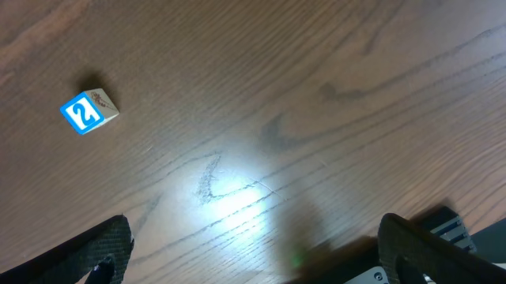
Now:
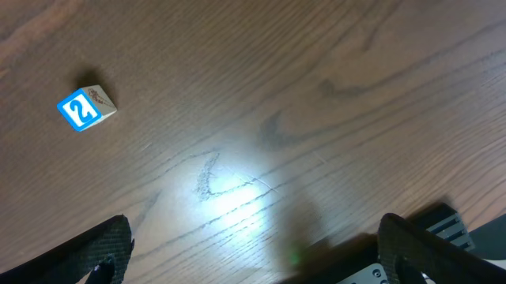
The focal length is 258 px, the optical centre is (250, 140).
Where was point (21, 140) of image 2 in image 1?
[24, 142]
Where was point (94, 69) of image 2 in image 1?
[97, 73]
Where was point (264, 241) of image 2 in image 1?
[265, 243]
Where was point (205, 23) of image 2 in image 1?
[207, 27]
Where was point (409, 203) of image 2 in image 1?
[410, 206]
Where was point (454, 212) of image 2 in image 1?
[455, 215]
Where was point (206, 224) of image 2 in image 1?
[208, 227]
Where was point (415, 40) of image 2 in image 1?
[416, 44]
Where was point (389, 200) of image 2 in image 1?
[390, 203]
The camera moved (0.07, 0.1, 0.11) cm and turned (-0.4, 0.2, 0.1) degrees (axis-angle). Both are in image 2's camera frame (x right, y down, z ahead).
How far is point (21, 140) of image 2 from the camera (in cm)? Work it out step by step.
Match in image 1: (24, 142)
Lens distortion: small
Corrected for the turn = (24, 142) rotated by (0.4, -0.2, -0.1) degrees = (22, 141)
Parallax in x = 22 − 21 = 1 px, too small to triangulate
Estimated depth ≈ 26.1 cm
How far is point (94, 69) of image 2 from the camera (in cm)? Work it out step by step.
Match in image 1: (97, 73)
Lens distortion: small
Corrected for the turn = (97, 73) rotated by (0.4, -0.2, -0.1) degrees = (95, 71)
Parallax in y = 71 − 69 = 2 px, too small to triangulate
Estimated depth ≈ 24.3 cm
